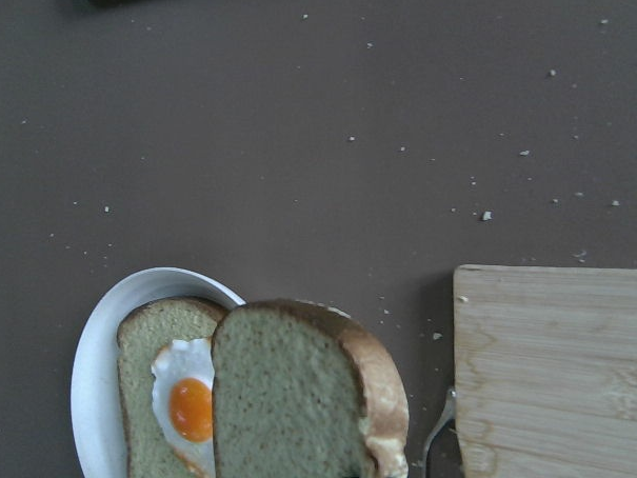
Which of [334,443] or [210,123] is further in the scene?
[210,123]

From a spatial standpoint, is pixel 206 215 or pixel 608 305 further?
pixel 206 215

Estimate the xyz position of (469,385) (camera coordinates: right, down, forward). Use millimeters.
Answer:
(74, 72, 239)

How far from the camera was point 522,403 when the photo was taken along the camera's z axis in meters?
0.227

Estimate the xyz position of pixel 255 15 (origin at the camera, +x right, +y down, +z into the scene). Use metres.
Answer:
(-0.042, -0.151, 0.329)

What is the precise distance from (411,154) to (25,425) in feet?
1.382

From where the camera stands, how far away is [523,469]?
226 millimetres

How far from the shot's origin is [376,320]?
0.282 metres

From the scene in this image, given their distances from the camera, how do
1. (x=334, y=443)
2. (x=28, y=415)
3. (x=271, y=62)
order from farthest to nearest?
(x=28, y=415) > (x=271, y=62) > (x=334, y=443)

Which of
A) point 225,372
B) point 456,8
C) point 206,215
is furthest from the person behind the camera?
point 206,215

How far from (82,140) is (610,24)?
0.384 m

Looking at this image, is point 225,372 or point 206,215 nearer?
point 225,372

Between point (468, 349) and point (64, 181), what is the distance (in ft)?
1.183

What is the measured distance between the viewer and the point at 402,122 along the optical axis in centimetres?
27.7

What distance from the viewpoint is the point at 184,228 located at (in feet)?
1.166

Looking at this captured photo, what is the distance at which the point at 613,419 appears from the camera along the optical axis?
0.209 m

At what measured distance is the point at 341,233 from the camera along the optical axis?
29.4 centimetres

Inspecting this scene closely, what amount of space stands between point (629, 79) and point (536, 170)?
0.185 ft

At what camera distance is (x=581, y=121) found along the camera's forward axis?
0.765ft

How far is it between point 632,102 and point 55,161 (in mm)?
429

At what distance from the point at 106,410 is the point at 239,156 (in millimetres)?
218

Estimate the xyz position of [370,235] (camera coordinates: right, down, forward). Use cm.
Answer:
(3.0, -0.2, 28.6)

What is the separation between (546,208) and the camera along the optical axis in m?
0.240
